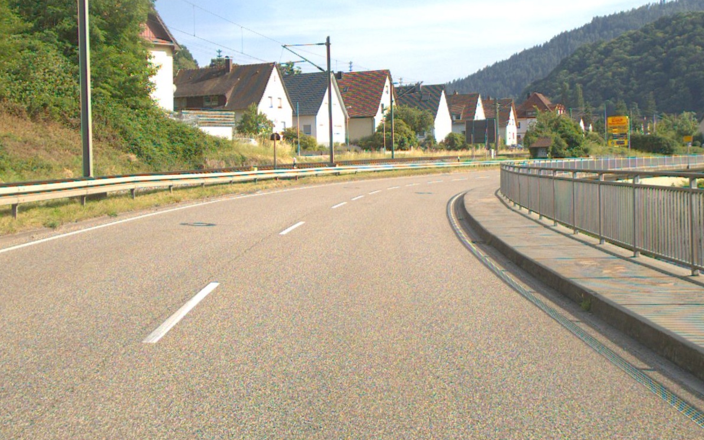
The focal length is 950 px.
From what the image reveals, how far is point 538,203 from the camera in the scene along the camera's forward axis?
76.9 feet

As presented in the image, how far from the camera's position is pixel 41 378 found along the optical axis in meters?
6.55

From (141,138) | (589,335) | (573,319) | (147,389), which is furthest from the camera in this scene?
(141,138)

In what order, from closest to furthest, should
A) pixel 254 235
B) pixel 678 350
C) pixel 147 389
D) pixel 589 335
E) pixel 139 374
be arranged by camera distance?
pixel 147 389 < pixel 139 374 < pixel 678 350 < pixel 589 335 < pixel 254 235

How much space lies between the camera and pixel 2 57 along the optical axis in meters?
36.6

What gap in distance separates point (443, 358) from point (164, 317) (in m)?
2.94

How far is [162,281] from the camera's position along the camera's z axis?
38.7 feet

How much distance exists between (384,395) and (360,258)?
905cm

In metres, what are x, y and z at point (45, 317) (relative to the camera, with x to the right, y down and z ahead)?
(-2.89, 0.87, 9.03)

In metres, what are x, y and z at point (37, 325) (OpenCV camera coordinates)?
(-2.79, 0.89, 8.49)

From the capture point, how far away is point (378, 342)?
323 inches

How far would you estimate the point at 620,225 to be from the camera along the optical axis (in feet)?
48.8

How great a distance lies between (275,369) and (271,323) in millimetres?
1887

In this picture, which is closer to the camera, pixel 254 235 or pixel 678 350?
pixel 678 350

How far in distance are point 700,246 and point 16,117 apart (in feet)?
123

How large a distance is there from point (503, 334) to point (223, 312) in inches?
110

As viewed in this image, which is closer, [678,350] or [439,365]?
[439,365]

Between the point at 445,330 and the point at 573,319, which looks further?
the point at 573,319

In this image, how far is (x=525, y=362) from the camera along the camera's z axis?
24.8ft

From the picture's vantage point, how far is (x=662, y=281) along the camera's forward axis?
10894 millimetres

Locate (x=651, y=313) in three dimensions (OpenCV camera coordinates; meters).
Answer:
(2.74, 0.81, 8.79)

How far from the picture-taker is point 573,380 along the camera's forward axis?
6.92 meters

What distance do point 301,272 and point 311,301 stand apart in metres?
2.61
